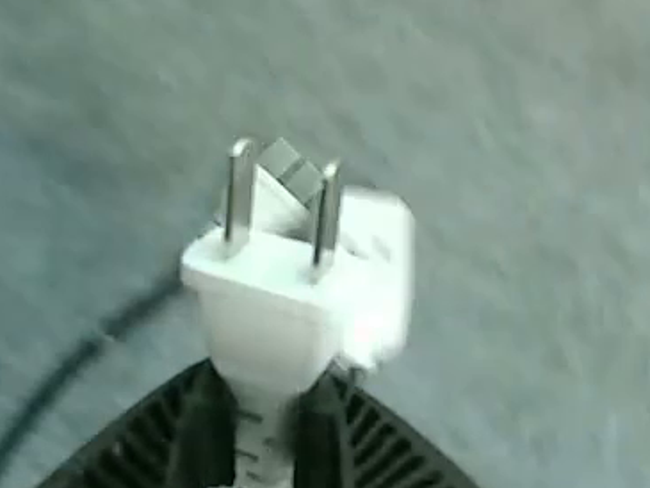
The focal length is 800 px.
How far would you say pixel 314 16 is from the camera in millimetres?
308

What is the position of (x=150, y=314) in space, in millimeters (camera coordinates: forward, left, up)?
(251, 55, -22)

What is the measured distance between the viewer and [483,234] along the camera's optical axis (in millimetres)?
286

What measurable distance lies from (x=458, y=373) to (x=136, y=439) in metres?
0.173

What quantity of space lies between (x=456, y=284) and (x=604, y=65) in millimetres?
120

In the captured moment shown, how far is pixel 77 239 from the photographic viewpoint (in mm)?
257

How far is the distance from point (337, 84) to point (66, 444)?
15.6 cm

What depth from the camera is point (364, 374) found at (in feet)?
0.827

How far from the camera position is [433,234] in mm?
282

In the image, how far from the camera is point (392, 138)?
29.4 cm

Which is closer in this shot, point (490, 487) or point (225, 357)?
point (225, 357)

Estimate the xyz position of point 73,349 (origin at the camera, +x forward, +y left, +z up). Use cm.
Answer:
(24.3, 7.6, -3.2)

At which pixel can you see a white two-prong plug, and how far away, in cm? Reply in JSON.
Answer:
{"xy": [273, 282], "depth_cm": 10.2}

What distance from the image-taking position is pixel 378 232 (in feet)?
0.840

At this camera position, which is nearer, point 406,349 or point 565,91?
point 406,349

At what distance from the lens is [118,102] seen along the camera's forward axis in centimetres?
27.9

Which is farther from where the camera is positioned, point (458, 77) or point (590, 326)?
point (458, 77)

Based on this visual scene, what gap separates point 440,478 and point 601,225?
21.7 cm
